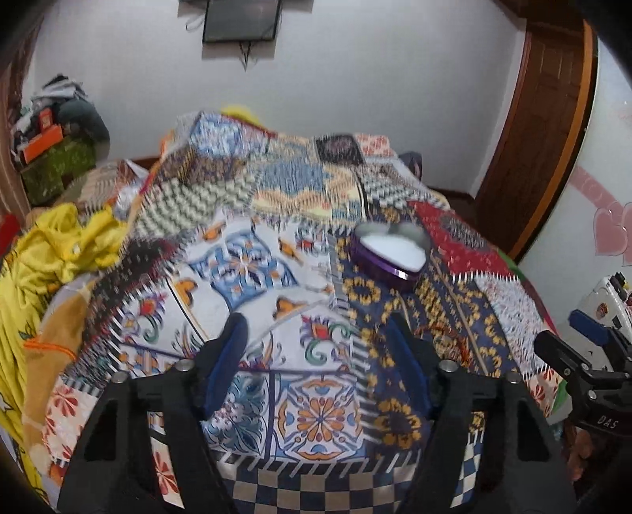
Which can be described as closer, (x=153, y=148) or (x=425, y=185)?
(x=153, y=148)

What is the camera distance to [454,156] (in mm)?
1652

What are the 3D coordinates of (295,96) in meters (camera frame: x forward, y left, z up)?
(1.193, 0.126, 0.921)

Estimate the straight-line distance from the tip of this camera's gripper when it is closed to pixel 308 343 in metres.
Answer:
0.048

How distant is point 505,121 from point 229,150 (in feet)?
7.053

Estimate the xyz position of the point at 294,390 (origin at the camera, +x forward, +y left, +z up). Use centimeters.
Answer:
(14.6, 1.6, -9.2)

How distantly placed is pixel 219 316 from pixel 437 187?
2.126m

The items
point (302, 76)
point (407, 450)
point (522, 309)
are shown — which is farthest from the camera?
point (302, 76)

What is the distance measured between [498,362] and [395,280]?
14.8 centimetres

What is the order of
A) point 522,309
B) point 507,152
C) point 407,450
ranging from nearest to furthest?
1. point 407,450
2. point 522,309
3. point 507,152

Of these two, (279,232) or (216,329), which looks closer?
(216,329)

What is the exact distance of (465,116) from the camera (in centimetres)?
139.5

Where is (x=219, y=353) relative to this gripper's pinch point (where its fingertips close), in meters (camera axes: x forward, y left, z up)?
(-0.050, 0.036, -0.002)

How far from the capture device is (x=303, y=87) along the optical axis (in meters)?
1.164

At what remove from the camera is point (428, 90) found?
4.074ft

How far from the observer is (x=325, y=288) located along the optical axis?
246mm

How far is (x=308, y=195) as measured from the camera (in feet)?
1.173

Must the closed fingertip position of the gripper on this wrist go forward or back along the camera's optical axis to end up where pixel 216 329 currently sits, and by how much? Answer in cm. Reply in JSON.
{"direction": "forward", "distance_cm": 2.8}

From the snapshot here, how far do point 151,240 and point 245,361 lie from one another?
0.828 ft

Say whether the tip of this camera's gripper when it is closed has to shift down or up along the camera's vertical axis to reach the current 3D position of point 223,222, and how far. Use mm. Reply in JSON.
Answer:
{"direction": "up", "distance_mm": 72}

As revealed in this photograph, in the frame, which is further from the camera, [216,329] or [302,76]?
[302,76]

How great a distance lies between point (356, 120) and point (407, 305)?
1.453 metres

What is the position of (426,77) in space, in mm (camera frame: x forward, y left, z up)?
(1172, -727, 1179)

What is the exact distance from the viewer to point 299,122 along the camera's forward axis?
131.8 centimetres

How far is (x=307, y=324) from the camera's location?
0.180 m

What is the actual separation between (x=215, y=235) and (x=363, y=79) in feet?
4.740

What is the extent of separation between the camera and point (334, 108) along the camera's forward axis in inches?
50.81
